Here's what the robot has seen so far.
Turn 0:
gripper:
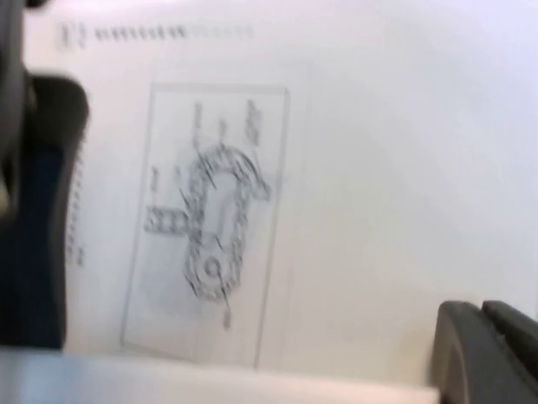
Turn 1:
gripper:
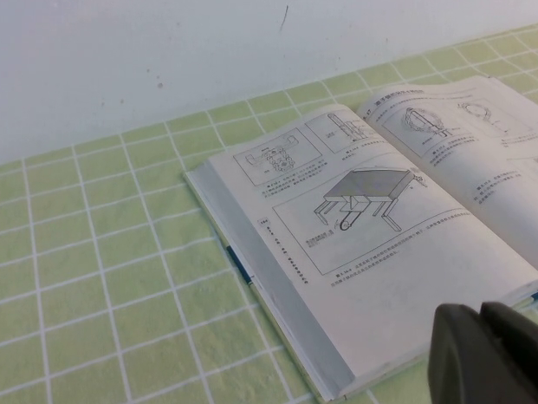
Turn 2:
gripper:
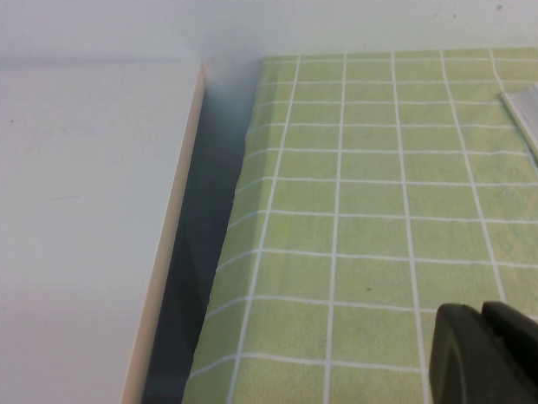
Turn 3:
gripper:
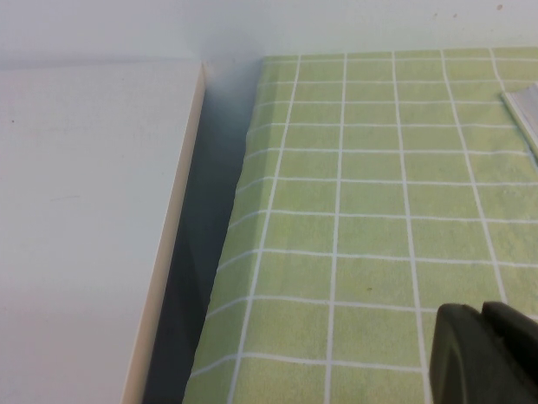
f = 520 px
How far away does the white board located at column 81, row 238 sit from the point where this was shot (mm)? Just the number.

367

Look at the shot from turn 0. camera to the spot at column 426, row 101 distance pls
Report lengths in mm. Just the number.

140

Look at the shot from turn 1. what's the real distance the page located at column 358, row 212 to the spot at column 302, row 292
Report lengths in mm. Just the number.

89

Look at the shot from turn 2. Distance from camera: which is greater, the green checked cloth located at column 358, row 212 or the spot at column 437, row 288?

green checked cloth located at column 358, row 212

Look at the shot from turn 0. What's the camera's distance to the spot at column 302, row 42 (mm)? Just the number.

156

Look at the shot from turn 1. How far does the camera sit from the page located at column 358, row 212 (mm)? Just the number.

435

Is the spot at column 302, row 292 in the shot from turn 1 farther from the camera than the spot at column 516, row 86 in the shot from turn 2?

no

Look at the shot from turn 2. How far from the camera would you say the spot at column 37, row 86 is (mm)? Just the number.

552

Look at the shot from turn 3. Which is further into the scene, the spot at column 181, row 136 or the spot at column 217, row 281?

spot at column 181, row 136

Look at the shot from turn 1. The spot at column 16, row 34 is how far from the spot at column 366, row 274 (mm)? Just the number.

354

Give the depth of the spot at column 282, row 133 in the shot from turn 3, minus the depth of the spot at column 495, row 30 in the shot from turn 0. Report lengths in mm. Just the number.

310

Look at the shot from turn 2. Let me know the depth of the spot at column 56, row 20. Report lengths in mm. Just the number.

554

